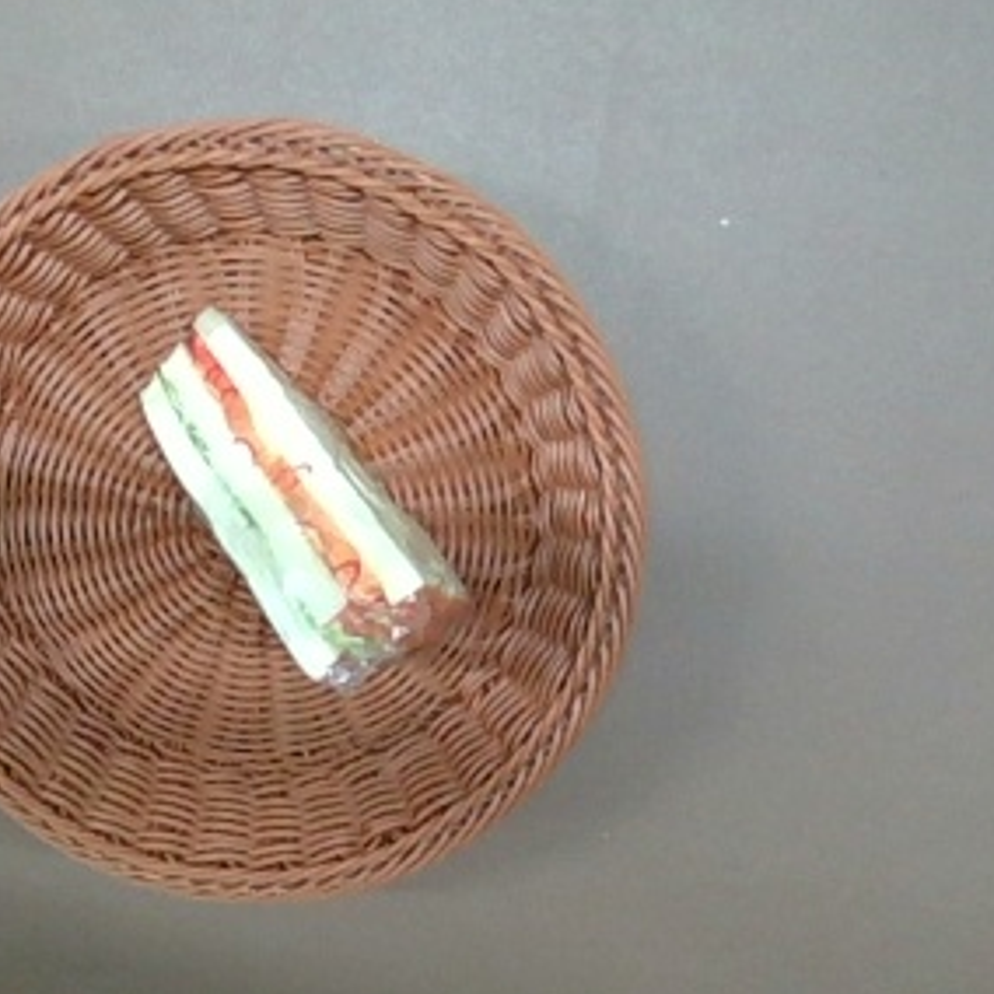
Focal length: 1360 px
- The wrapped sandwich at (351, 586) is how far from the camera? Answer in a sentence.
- Measured from the camera, the wrapped sandwich at (351, 586) is 43.3 cm away.
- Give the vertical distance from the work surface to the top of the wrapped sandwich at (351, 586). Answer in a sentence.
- Measured up from the work surface, the highest point of the wrapped sandwich at (351, 586) is at 13.2 cm.
